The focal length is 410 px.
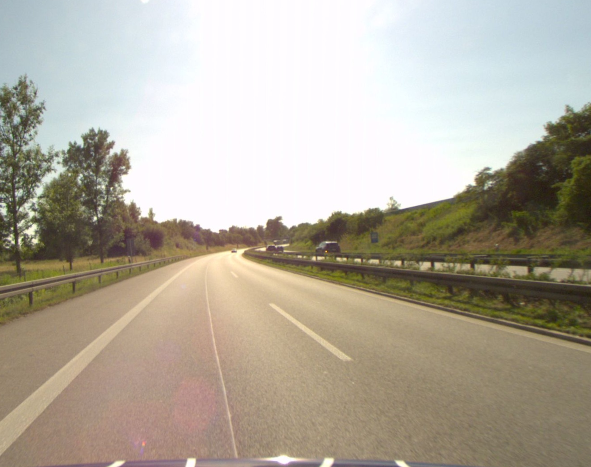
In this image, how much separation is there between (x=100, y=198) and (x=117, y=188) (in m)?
2.19

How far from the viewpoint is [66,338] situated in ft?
23.0

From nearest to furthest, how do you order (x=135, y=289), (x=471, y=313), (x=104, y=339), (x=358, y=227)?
1. (x=104, y=339)
2. (x=471, y=313)
3. (x=135, y=289)
4. (x=358, y=227)

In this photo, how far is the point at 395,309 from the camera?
12.0 metres

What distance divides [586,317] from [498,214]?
3595cm

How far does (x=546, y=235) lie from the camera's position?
34.4 meters

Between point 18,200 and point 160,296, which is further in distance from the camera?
point 18,200

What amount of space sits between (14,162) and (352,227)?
67.2 metres

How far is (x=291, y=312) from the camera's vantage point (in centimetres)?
1095

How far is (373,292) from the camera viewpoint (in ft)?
48.9

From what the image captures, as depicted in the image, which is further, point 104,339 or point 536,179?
point 536,179

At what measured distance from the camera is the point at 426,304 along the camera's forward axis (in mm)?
11792

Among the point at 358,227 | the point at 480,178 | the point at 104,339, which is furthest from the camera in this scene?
the point at 358,227

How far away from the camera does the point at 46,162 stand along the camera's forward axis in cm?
2208

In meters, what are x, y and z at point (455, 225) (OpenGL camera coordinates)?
(14.94, 0.65, -46.34)

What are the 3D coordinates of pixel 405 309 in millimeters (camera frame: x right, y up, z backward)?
(2709, -2053, -11930)

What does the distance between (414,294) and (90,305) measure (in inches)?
387

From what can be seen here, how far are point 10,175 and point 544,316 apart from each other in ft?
87.9

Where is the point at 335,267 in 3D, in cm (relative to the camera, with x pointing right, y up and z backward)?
(152, -160, -1988)

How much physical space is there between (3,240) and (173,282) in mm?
10957

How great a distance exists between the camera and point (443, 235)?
4673 centimetres

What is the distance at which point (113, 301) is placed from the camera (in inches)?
492

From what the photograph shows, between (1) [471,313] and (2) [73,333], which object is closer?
(2) [73,333]
